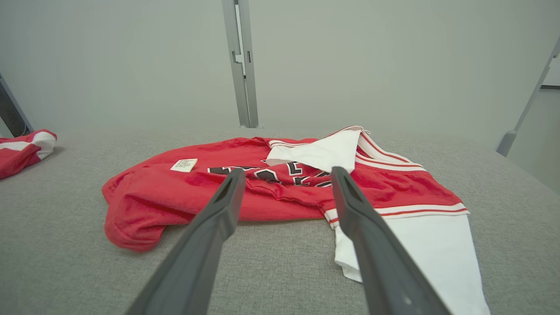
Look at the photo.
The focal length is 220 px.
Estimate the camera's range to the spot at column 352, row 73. 708 mm
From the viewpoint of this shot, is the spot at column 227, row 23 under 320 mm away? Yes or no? No
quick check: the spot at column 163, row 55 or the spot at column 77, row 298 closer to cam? The spot at column 77, row 298
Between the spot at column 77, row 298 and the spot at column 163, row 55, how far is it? 759 mm
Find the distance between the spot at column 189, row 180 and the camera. 262 mm
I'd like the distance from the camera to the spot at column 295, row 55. 696 mm
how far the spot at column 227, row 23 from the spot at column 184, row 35 152 mm
